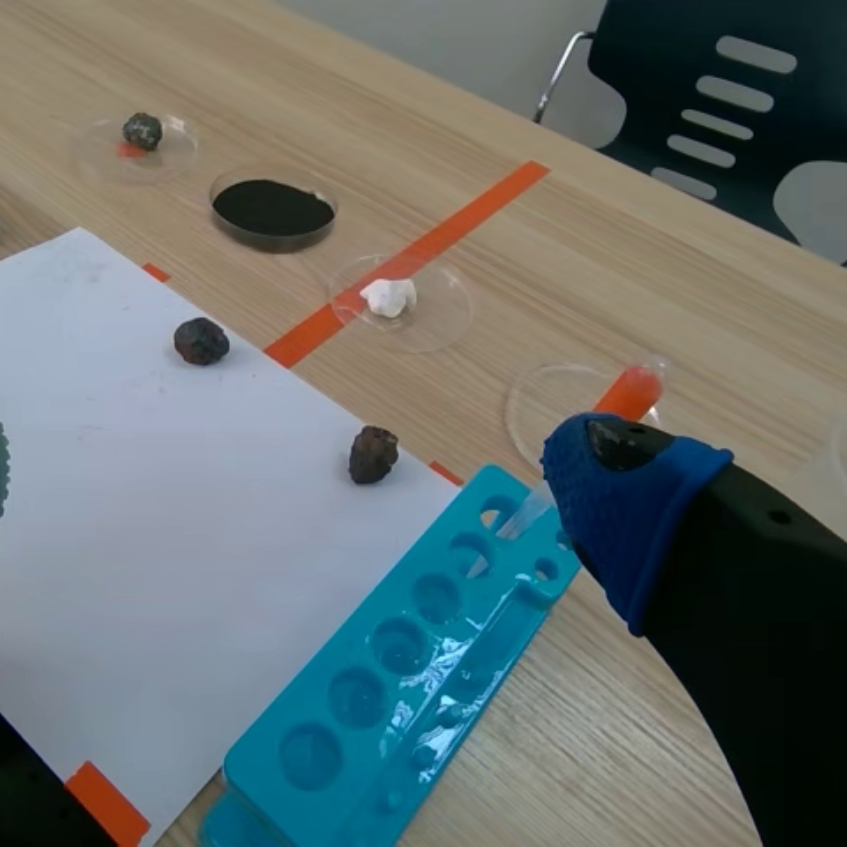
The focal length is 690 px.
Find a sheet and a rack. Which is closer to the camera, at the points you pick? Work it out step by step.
Sheet: pixel (101, 461), depth ≈ 33.5 cm
Rack: pixel (403, 687), depth ≈ 21.3 cm
Compare the depths: 21.3 < 33.5
Closer to the camera: rack
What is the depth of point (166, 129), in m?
0.534
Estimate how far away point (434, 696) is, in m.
0.214
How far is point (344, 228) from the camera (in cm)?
47.9
